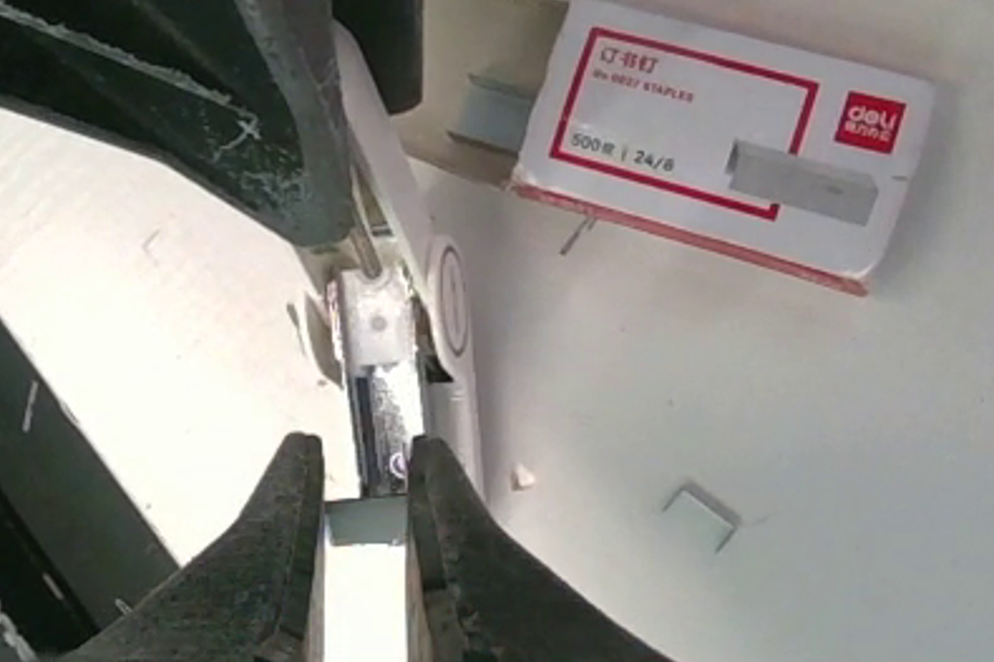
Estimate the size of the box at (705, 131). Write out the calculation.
True span ≈ 6.6 cm
Edge pixels: (546, 84), (905, 192)
Apparent span = √((905 − 546)² + (192 − 84)²) = 375 px
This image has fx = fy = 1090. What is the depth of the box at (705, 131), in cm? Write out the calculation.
Distance = focal length × true span / apparent span = 1090 × 6.6 / 375 = 19.2 cm
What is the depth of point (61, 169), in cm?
24.6
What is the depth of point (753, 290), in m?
0.21
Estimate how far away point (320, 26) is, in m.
0.12
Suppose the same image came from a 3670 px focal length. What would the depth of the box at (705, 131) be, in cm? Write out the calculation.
Distance = focal length × true span / apparent span = 3670 × 6.6 / 375 = 64.6 cm
